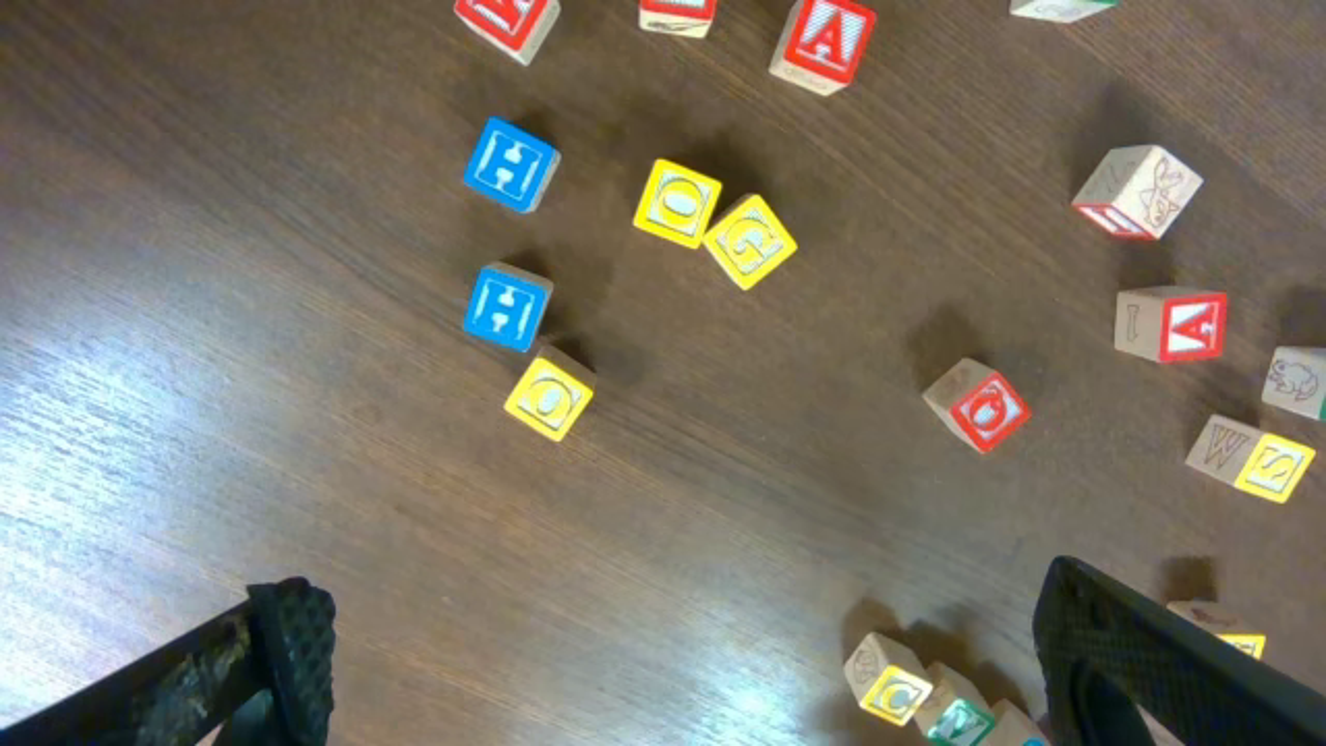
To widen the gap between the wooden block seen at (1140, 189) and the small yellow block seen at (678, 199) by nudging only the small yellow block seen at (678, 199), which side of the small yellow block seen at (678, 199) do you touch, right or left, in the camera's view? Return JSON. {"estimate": "right"}
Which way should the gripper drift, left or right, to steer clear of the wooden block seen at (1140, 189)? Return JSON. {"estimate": "left"}
